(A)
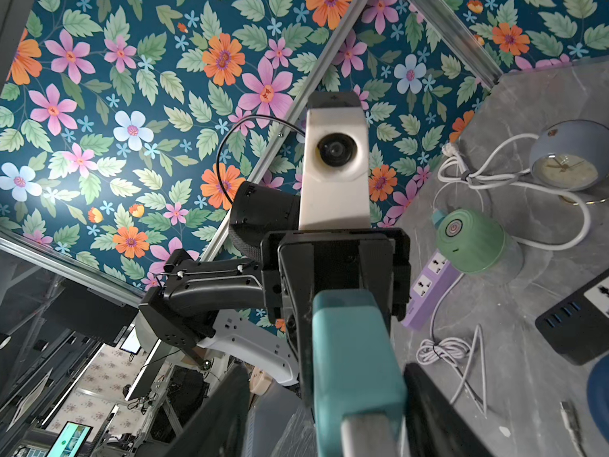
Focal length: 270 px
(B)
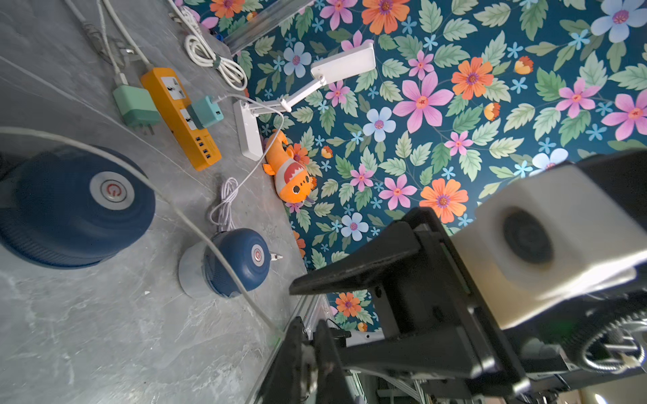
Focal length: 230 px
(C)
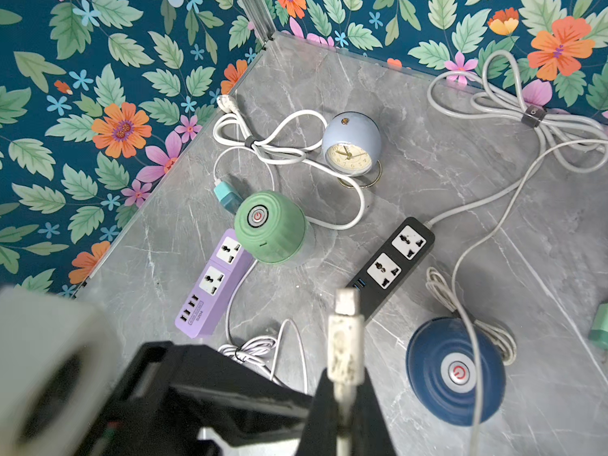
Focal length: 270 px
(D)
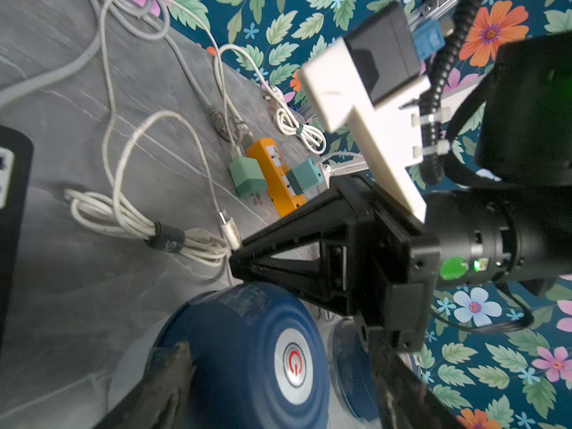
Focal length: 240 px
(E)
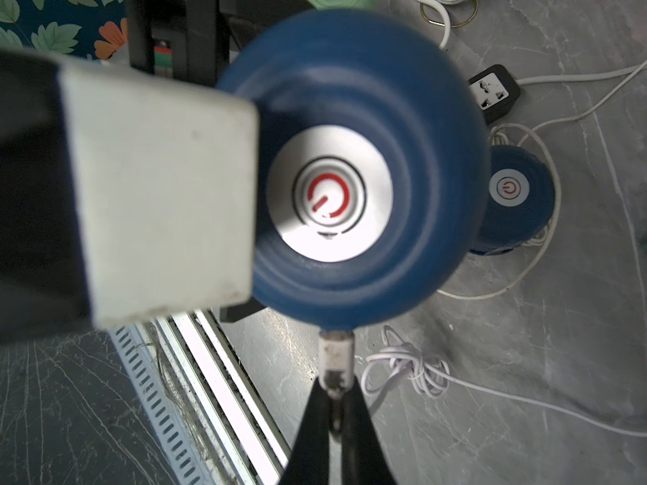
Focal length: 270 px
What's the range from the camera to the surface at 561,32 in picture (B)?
52.0 centimeters
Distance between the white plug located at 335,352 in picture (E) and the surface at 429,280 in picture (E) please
3.4 centimeters
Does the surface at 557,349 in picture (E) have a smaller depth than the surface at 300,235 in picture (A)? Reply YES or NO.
NO
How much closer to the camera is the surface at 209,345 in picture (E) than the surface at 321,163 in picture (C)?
11.3 centimeters
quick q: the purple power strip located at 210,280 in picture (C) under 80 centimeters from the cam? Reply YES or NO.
YES
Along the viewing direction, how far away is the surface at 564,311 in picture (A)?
30.5 centimeters
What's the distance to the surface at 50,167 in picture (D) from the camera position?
16.7 centimeters
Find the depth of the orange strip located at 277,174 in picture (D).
36.7 centimeters
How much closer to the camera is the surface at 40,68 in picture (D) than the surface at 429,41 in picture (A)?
46.3 centimeters
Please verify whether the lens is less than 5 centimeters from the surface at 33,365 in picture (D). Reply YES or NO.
NO
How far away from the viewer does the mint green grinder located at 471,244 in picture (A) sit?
37.0 centimeters
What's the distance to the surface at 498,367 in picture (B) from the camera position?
10.8 centimeters
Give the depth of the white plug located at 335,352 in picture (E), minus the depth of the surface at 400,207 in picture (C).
-32.5 centimeters
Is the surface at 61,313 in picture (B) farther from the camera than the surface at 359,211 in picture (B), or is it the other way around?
the surface at 359,211 in picture (B)
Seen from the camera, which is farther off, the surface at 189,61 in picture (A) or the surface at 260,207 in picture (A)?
the surface at 189,61 in picture (A)
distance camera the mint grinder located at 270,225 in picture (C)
34.2 centimeters
